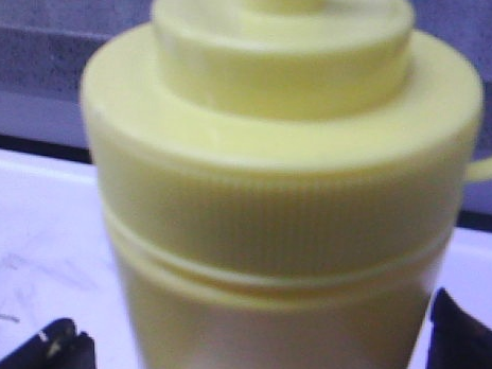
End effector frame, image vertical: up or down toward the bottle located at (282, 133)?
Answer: up
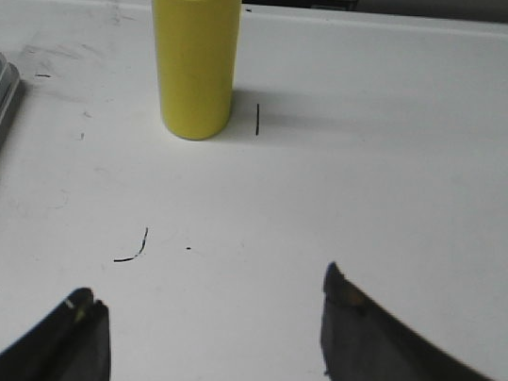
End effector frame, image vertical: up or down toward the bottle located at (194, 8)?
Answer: up
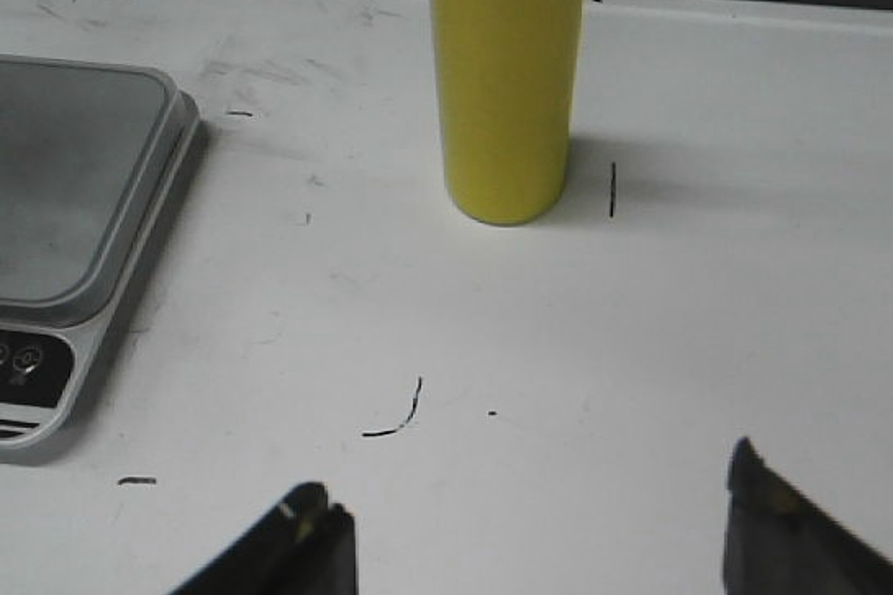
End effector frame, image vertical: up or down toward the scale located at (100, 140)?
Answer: up
